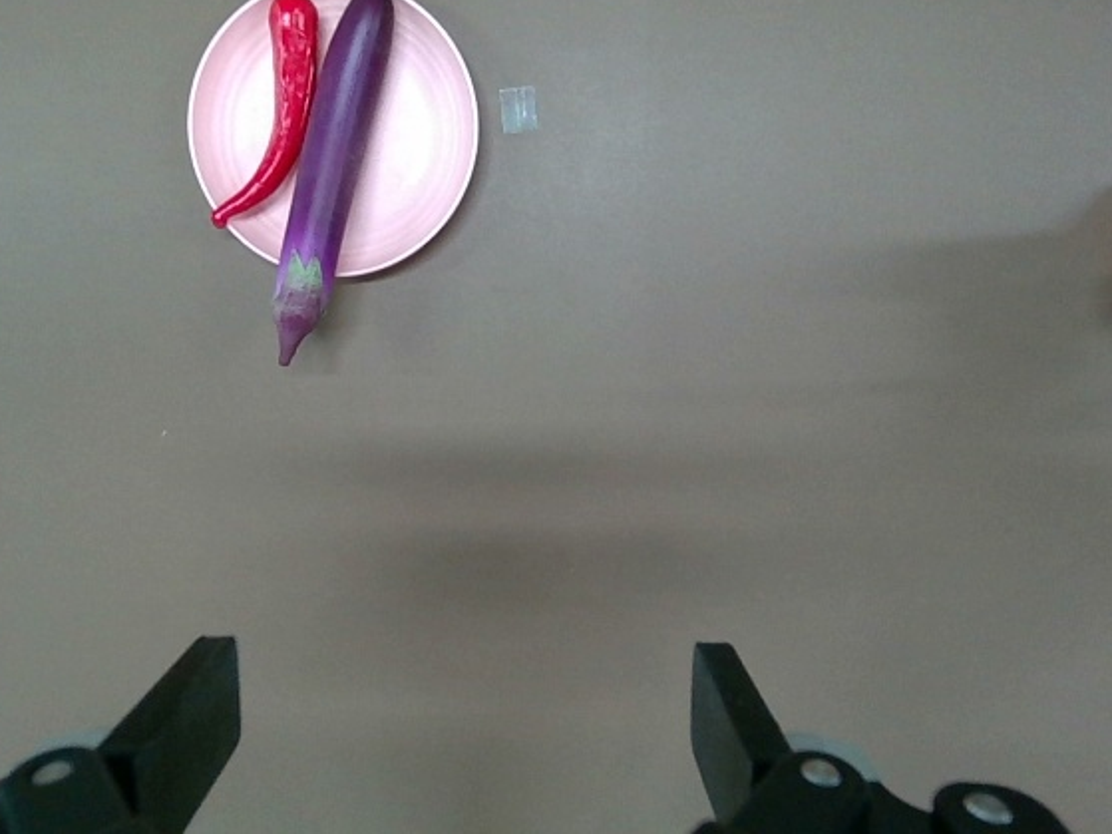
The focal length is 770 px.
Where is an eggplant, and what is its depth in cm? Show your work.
Location: (349, 82)
Edge pixels: (298, 168), (354, 181)
Apparent size = sqrt((354 - 298)**2 + (181 - 168)**2) = 57 px
True size ~ 3.7 cm
Depth = focal length * true size / apparent size = 770 * 3.7 / 57 = 50.0 cm
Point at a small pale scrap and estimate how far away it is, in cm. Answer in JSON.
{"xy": [518, 98], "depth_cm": 53.5}
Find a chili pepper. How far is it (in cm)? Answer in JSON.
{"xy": [293, 16], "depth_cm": 50.1}
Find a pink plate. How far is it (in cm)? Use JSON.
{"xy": [420, 158], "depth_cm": 53.5}
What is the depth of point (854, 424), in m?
0.548
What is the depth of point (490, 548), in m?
0.572
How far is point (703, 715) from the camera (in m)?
0.141
